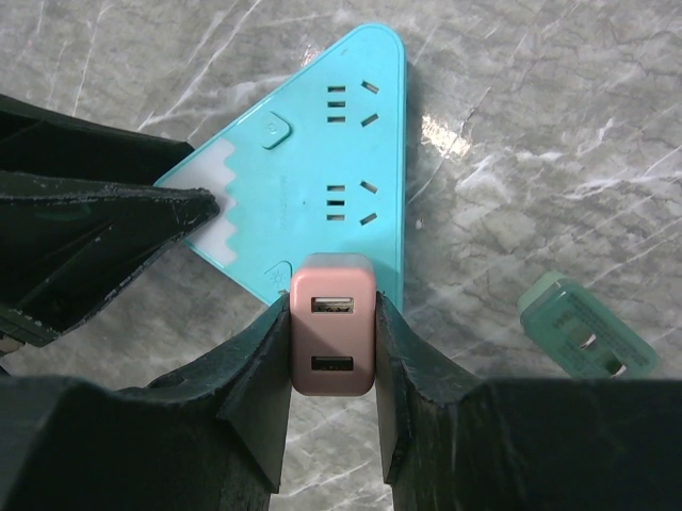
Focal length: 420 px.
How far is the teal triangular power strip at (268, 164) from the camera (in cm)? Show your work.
Physical size ≈ 10.0 cm
Opposite edges: (180, 163), (403, 166)
Apparent size = √((403 - 180)² + (166 - 163)²) = 223 px
Distance = focal length × physical size / apparent size = 420 × 10.0 / 223 = 18.8 cm
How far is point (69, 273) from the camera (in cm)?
15.6
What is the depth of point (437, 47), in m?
0.197
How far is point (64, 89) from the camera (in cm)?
26.7
